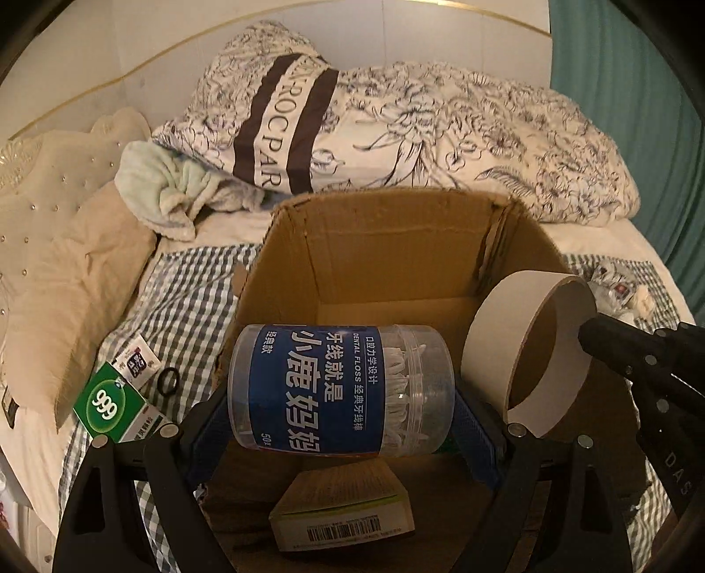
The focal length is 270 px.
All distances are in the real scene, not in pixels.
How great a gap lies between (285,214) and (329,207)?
0.041 metres

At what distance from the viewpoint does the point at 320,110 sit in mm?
345

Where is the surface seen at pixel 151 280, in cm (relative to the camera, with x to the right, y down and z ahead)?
(-34.0, -4.0, 39.9)

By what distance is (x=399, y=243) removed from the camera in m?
0.259

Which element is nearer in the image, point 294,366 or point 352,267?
point 294,366

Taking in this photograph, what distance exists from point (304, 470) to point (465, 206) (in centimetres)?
27.9

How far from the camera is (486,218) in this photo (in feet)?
0.742

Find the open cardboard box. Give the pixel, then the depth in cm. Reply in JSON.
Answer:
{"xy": [397, 247], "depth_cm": 26.4}

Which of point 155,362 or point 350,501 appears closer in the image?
point 350,501

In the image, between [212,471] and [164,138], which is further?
[164,138]

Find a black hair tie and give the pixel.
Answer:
(168, 381)

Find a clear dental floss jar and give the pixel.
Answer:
(339, 388)

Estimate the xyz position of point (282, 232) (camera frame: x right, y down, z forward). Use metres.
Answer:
(-0.049, -0.058, 0.216)

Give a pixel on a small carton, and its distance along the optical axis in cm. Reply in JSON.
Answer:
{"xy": [348, 516], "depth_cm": 10.6}

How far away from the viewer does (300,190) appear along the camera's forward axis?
407 millimetres

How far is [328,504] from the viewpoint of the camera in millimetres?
112

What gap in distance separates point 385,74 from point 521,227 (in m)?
0.569

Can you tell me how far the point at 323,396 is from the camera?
0.090 m

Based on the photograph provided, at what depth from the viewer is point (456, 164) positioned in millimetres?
364

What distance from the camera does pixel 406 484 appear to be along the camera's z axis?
195 mm

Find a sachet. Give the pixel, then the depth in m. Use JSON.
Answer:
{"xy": [137, 362], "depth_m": 0.286}

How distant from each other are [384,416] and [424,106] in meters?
0.483
